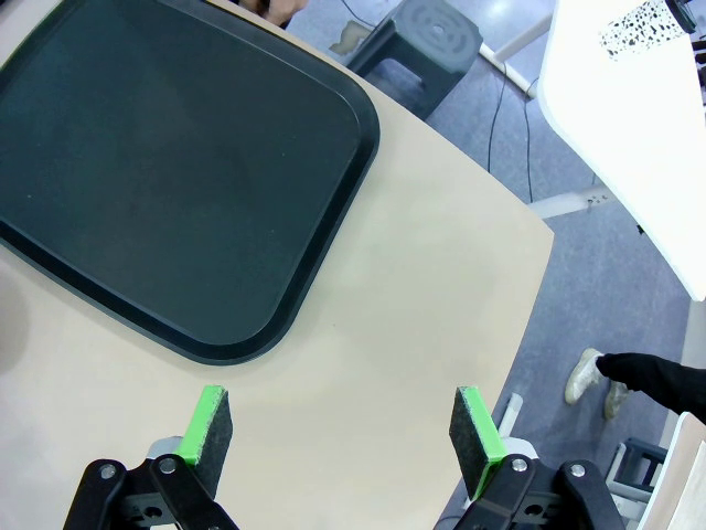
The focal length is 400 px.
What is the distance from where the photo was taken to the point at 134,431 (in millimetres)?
258

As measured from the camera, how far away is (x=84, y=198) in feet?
0.828

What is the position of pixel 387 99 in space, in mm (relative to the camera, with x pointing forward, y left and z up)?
(348, -31, 163)

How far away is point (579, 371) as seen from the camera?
1.564 metres

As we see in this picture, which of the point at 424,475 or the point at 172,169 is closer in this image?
the point at 172,169

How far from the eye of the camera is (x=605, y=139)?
1.579 ft

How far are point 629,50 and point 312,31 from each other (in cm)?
109.0

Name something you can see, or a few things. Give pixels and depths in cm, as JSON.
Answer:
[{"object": "tan table", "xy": [419, 277], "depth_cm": 35.1}]

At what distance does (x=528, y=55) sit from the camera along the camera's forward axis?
1.600 m

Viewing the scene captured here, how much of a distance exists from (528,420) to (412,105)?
4.272ft

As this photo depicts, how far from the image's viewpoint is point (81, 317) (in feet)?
0.819

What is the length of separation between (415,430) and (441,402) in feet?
0.118

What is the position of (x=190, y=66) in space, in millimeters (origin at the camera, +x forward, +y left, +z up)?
(285, 139, 176)

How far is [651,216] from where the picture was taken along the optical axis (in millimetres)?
523

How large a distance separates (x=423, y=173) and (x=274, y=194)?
5.55 inches

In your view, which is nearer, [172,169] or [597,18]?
[172,169]

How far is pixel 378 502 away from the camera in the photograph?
1.070 feet

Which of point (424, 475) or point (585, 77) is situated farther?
point (585, 77)
